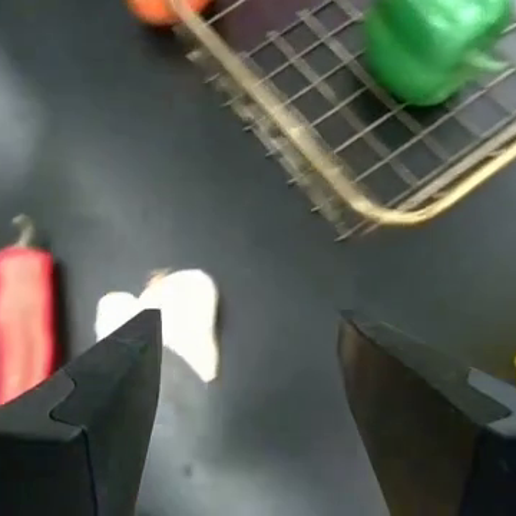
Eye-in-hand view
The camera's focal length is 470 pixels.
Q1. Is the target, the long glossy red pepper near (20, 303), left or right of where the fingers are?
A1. left

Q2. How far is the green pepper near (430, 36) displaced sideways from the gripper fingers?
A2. right by 0.108 metres

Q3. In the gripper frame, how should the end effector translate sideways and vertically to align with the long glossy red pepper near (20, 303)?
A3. left by 0.129 metres, then down by 0.070 metres

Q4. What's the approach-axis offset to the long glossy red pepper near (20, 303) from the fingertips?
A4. around 0.156 metres

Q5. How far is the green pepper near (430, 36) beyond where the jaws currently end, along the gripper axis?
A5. around 0.189 metres

